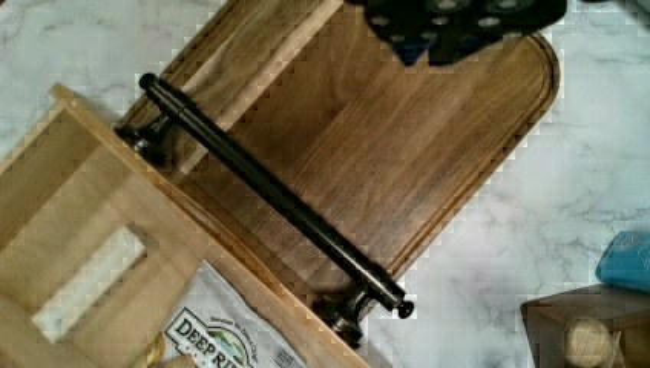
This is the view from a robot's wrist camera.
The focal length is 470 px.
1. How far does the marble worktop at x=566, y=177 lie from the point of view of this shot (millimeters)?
465 mm
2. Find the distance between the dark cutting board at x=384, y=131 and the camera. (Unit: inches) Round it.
18 in
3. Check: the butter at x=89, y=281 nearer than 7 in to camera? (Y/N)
N
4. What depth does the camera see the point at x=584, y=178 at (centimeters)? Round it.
46 cm
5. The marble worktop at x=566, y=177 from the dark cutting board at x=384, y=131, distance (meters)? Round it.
0.18 m
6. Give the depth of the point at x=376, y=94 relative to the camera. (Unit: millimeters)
469 mm
